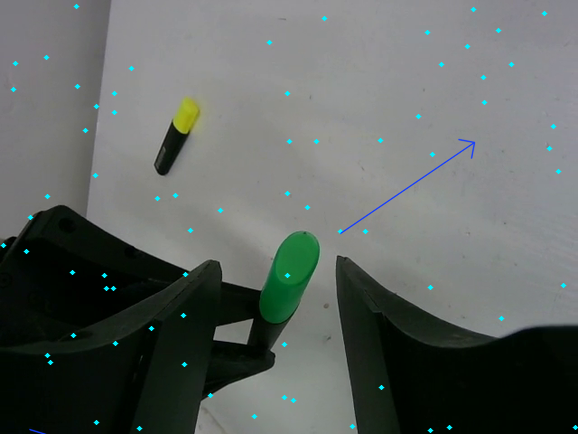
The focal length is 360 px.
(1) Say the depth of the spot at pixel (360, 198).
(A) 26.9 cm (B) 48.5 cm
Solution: A
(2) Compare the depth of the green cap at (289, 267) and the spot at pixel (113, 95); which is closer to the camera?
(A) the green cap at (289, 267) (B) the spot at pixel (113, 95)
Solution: A
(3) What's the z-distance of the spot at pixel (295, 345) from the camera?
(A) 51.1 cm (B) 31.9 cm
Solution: B
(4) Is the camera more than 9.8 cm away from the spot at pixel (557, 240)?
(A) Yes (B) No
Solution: A
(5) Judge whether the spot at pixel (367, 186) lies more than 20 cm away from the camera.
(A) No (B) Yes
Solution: B
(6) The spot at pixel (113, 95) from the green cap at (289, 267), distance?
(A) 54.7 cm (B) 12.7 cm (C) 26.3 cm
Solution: A
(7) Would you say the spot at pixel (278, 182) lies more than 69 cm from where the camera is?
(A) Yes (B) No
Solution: B
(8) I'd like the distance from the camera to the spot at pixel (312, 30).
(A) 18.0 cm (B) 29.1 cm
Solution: B
